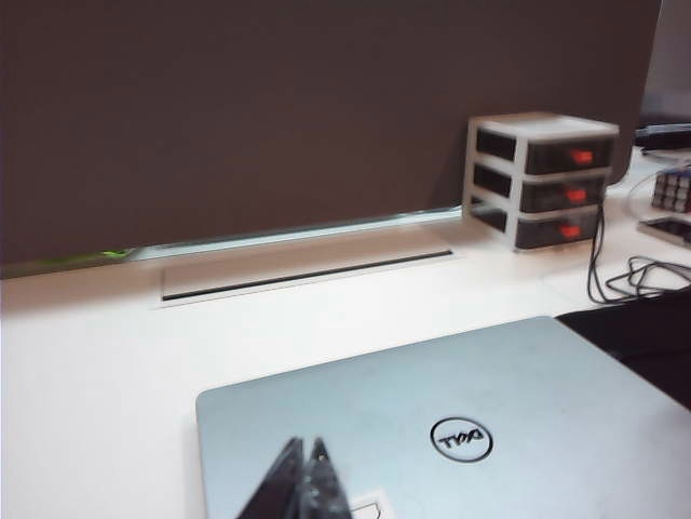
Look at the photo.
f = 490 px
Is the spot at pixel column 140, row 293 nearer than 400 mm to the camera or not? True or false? False
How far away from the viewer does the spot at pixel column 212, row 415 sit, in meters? Around 0.345 m.
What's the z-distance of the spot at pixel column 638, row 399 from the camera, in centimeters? The depth is 35.3 cm.
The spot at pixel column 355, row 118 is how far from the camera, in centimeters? I'd say 67.2 cm.
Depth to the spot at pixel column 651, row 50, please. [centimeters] Maybe 78.2 cm.
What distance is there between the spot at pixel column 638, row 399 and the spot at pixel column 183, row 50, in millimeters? 571 mm or so.
